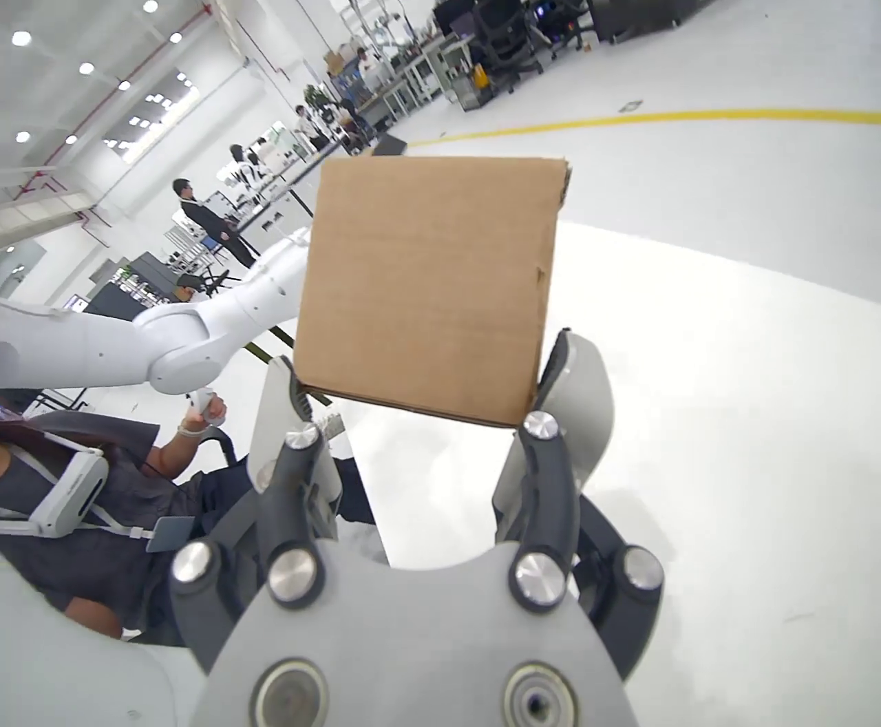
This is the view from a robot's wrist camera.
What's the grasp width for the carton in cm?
It's about 8cm across.
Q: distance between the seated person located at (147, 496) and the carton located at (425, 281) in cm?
I get 89cm.
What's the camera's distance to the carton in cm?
Close to 10cm.
